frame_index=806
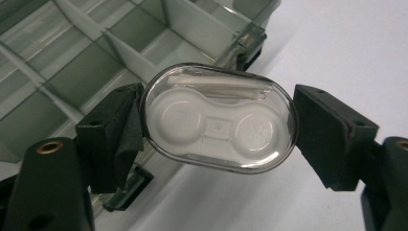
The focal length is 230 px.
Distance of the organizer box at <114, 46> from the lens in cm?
14.6 cm
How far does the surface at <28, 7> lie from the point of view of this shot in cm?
15.1 cm
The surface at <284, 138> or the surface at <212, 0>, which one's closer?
the surface at <284, 138>
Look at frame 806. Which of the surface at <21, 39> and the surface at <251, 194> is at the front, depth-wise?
the surface at <251, 194>
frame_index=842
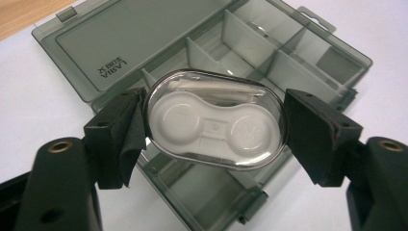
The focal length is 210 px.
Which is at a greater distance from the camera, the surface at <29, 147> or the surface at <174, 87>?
the surface at <29, 147>
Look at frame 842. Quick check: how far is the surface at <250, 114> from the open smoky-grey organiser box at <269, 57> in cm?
11.2 cm
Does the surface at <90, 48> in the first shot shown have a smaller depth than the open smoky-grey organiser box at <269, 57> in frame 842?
yes
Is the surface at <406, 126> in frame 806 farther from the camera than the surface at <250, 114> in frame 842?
yes
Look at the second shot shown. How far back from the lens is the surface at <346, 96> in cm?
16.8 cm
